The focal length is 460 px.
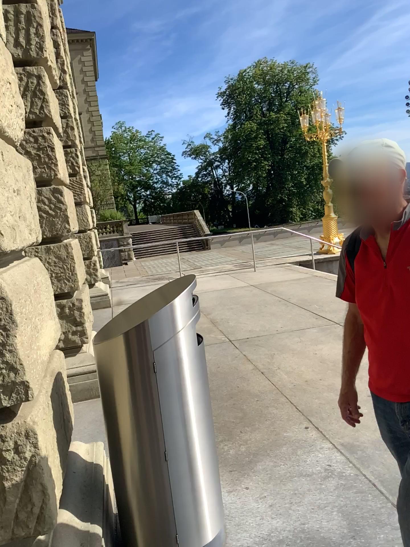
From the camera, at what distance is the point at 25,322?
1.82 m

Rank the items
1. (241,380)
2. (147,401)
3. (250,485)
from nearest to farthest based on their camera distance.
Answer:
(147,401) → (250,485) → (241,380)

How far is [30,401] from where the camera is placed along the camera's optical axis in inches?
66.0

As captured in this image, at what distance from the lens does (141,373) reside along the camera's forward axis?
6.18ft

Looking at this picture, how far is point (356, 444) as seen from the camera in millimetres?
2855

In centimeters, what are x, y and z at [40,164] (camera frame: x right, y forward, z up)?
(-144, 402, 91)

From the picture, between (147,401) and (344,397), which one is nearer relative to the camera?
(344,397)

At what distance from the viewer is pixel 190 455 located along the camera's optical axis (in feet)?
6.48

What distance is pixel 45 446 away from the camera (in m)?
1.69

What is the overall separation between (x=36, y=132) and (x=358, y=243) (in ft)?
10.8

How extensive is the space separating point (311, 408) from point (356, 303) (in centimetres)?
211

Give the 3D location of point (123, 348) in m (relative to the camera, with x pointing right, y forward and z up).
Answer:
(-0.33, 1.87, -0.33)

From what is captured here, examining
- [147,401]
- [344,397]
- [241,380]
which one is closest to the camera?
[344,397]

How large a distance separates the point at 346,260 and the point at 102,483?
1.59 meters

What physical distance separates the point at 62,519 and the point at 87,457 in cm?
58

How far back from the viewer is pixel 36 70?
4.00 metres

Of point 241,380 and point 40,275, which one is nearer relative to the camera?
point 40,275

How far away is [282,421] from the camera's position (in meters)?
3.26

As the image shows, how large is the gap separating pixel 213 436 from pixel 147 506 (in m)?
1.26

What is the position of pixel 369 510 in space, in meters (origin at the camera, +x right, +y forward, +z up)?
(0.81, 2.24, -1.20)

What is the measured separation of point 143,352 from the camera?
188 centimetres

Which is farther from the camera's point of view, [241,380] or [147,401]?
[241,380]

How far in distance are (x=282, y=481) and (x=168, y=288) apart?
4.40 ft
